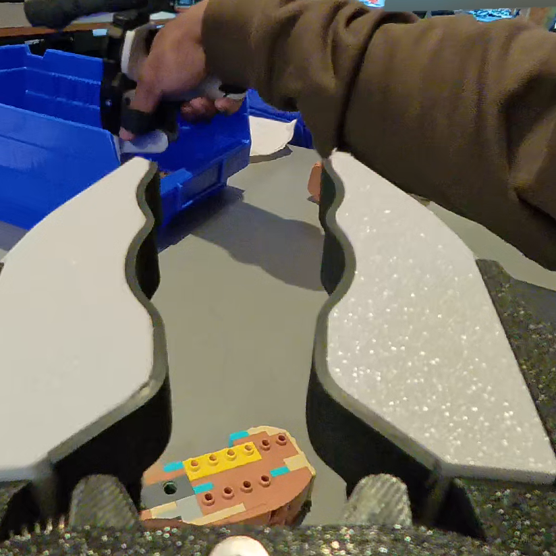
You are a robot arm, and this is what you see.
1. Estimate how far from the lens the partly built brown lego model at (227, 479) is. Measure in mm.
229 millimetres.
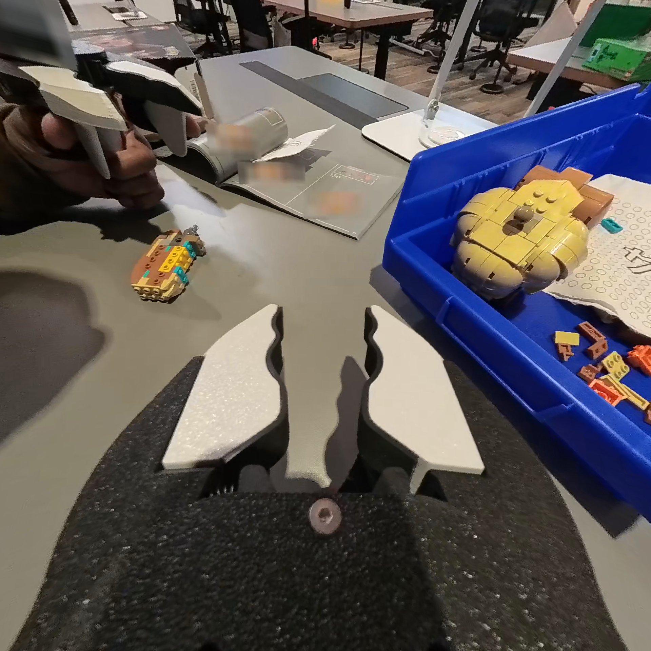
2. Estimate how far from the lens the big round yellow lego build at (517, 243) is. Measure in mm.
171 millimetres.
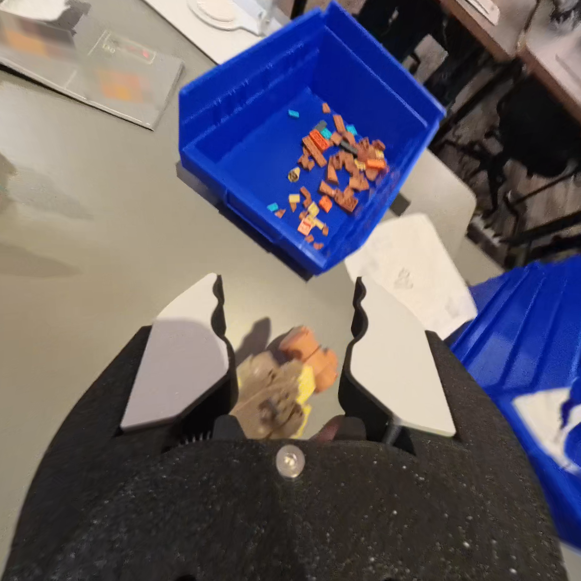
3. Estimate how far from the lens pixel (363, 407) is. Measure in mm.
69 millimetres.
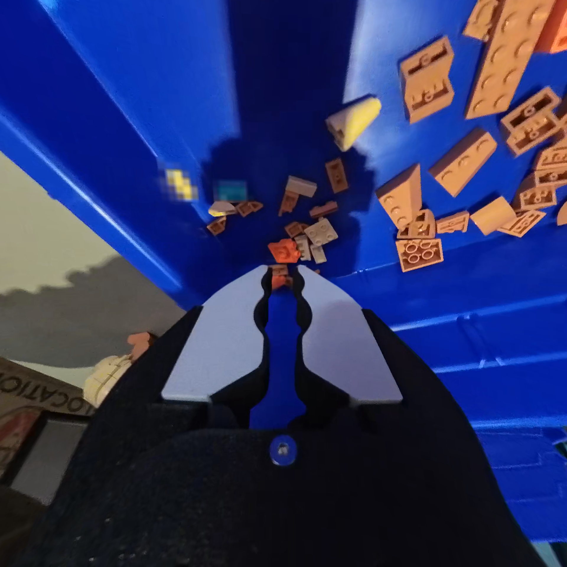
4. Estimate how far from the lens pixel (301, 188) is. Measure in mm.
130 millimetres.
